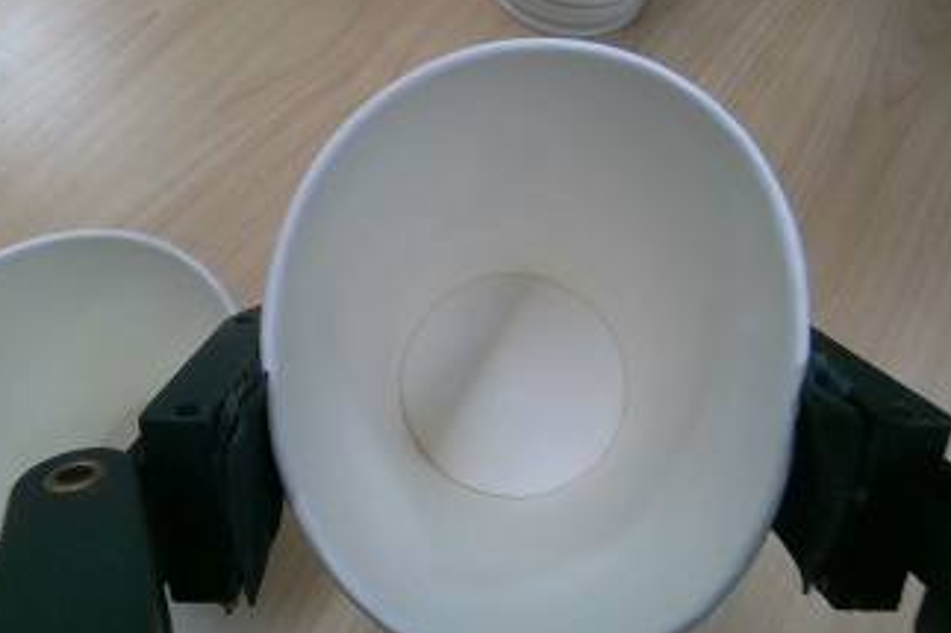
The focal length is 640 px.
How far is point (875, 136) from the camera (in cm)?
26.3
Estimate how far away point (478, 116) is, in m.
0.10
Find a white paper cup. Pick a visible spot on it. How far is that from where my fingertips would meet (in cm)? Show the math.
Where the fingertips would meet: pixel (496, 378), depth ~ 11.4 cm
White paper cup: pixel (540, 325), depth ~ 13.8 cm
Ahead = object depth - fingertip depth = 13.8 - 11.4 = 2.4 cm
Right of the fingertips ~ 1.2 cm
Down from the fingertips ~ -1.0 cm
Total distance = sqrt(ahead**2 + right**2 + down**2) = sqrt(2.4**2 + 1.2**2 + (-1.0)**2) = 2.9 cm
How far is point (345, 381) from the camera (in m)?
0.10
